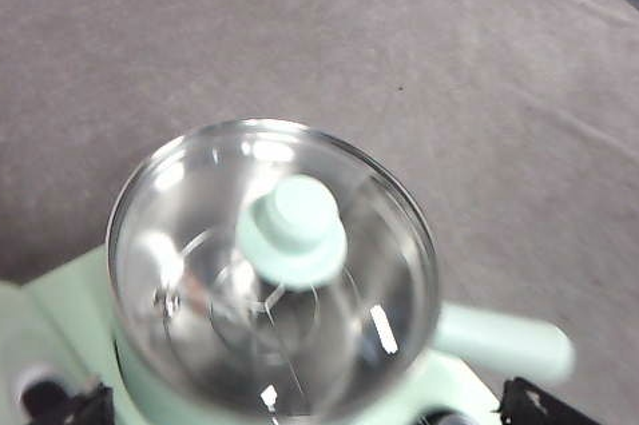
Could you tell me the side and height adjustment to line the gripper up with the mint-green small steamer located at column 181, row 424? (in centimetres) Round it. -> 6 centimeters to the left and 10 centimeters down, roughly.
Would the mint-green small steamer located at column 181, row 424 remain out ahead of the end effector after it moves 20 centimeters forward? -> nope
